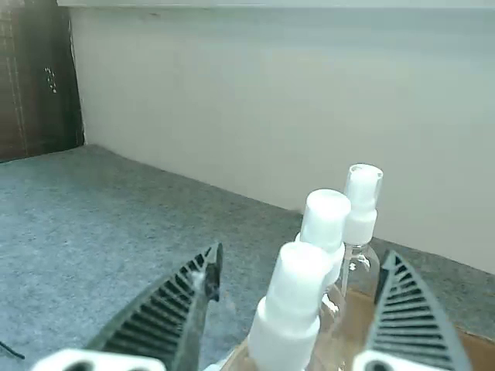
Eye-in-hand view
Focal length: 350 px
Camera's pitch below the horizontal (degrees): 23 degrees
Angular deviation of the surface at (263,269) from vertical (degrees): 90 degrees
